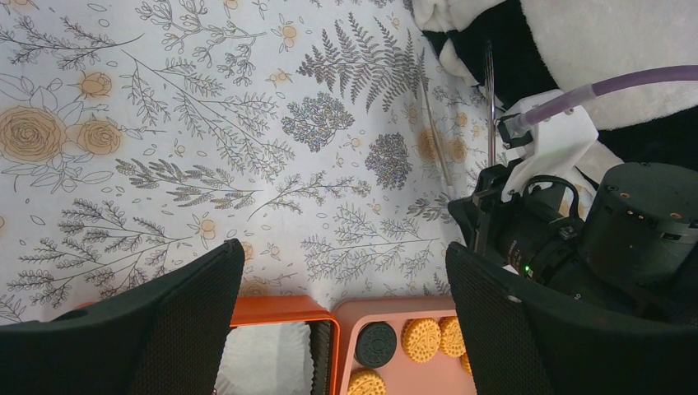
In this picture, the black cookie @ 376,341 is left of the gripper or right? Right
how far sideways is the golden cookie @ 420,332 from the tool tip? 7.5 centimeters right
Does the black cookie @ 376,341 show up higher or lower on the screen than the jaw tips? Lower
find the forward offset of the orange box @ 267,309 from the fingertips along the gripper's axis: 3.7 centimeters
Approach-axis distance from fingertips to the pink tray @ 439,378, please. 2.2 centimeters
